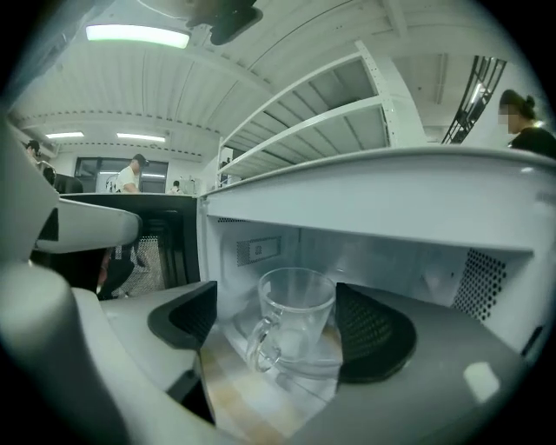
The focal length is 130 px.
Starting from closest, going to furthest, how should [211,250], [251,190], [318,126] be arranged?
1. [251,190]
2. [211,250]
3. [318,126]

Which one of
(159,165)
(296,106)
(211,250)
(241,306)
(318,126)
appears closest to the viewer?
(211,250)

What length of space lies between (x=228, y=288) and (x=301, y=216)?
0.226m

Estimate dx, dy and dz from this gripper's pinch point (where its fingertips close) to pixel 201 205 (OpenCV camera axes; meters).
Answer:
(-0.108, -0.076, 0.079)

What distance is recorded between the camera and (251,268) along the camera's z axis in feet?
0.935

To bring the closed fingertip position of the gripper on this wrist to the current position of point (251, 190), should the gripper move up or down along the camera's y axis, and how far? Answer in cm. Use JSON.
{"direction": "up", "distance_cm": 7.5}

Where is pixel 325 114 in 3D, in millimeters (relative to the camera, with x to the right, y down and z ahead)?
(266, -572, 572)

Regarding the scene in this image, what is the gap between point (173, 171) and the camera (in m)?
3.546

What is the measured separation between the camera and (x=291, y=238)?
0.362 m

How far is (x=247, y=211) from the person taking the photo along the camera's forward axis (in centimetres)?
10.2

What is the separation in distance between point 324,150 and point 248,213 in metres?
1.177

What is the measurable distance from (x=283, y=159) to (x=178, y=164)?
428.2 centimetres

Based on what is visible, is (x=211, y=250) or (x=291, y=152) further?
(x=291, y=152)

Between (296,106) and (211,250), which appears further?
(296,106)

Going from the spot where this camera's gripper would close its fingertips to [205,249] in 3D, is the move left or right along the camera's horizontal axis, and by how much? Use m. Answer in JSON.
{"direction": "left", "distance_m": 0.103}

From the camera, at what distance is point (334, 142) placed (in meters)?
0.858

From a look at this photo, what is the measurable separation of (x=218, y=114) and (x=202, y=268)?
10.329 ft

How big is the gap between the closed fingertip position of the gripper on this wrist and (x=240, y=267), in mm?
175

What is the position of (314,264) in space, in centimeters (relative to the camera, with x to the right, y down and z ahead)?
(11.1, 12.7, 35.6)

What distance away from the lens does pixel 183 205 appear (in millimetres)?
171

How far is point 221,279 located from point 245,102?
2.794 m

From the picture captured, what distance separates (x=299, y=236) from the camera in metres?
0.370

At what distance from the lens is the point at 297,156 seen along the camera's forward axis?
1183 millimetres

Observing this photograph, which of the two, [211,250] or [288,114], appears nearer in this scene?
[211,250]

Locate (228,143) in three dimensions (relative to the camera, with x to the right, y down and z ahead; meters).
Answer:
(-0.664, -1.078, 1.645)

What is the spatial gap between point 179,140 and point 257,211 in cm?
444.6

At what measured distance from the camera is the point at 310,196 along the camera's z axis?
61 millimetres
